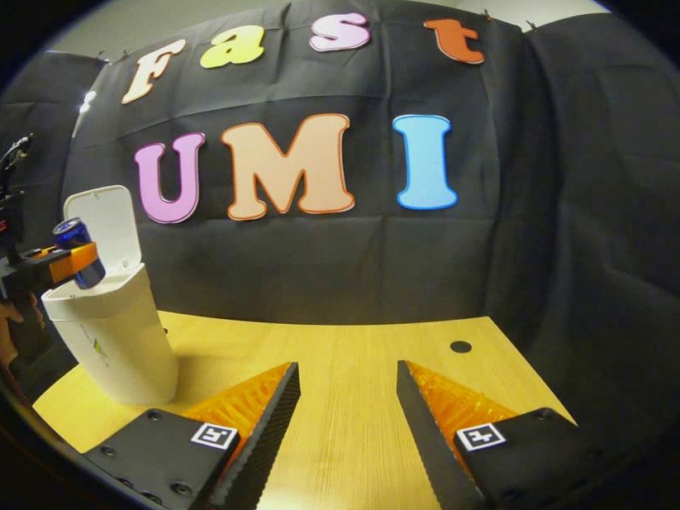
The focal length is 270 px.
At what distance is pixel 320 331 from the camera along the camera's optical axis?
693 mm

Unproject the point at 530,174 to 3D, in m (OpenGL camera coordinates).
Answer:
(0.587, 0.296, -0.664)

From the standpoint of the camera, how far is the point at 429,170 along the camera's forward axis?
0.661m

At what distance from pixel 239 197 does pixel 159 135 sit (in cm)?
42.2

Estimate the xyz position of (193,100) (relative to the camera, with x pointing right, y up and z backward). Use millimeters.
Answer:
(-473, 575, -647)

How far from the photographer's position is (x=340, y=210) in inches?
27.46

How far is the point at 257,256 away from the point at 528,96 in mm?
1089

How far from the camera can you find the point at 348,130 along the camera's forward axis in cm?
65.1

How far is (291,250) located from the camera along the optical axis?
2.386ft

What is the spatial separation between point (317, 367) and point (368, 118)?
70.8 centimetres

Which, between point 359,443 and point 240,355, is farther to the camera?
point 240,355

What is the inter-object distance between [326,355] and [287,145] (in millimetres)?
609

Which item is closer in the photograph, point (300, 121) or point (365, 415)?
point (365, 415)

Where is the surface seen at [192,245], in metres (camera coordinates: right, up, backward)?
(-0.444, 0.038, -0.737)

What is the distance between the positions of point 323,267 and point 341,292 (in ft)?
0.309

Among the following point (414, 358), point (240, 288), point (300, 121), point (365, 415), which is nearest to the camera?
point (365, 415)

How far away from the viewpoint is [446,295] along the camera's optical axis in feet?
2.417

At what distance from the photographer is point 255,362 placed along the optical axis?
1.814 feet

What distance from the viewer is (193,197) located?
704 mm

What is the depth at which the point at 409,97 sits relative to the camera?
631 millimetres

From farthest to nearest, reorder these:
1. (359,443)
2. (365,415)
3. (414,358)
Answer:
(414,358), (365,415), (359,443)

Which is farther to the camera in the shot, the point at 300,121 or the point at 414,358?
the point at 300,121

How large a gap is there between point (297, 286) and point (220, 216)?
31.9 cm
